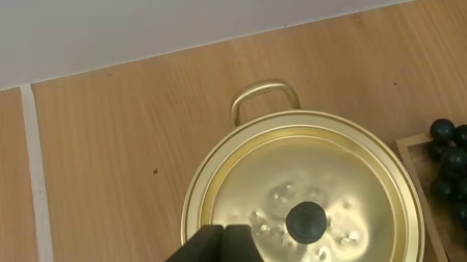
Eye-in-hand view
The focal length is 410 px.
<question>Splitting the image down the middle and listing items per half, on which half's list, right or left, does the black knob not appear?
a. left
b. right</question>
<answer>a.</answer>
<question>After rotating the image 180 degrees, would the black knob be shown higher than the pot handle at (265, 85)?
a. no
b. yes</question>
<answer>b.</answer>
